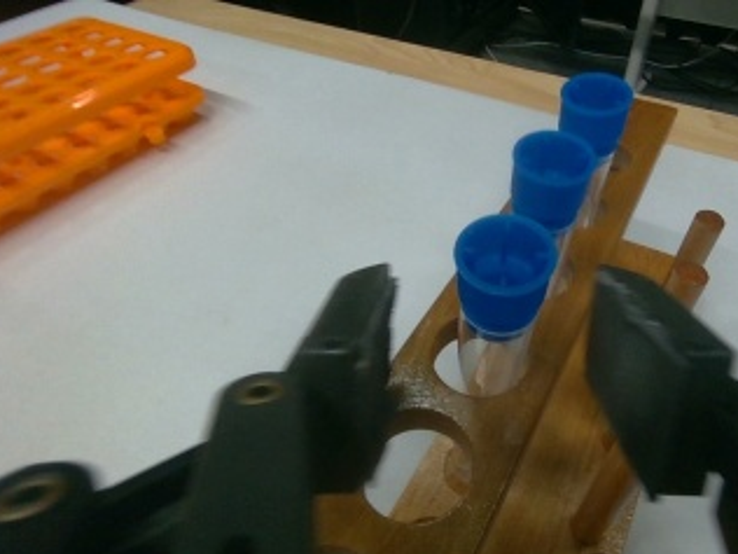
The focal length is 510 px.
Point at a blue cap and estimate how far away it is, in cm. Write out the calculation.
Pixel: (505, 246)
Opposite edges: (505, 216), (505, 333)
Apparent span = 333 - 216 = 117 px
True span ~ 1.8 cm
Distance = focal length * true span / apparent span = 510 * 1.8 / 117 = 7.8 cm
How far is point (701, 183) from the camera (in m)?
0.296
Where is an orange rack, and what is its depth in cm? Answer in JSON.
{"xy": [64, 99], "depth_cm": 28.9}
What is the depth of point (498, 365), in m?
0.105
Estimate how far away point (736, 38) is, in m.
1.755
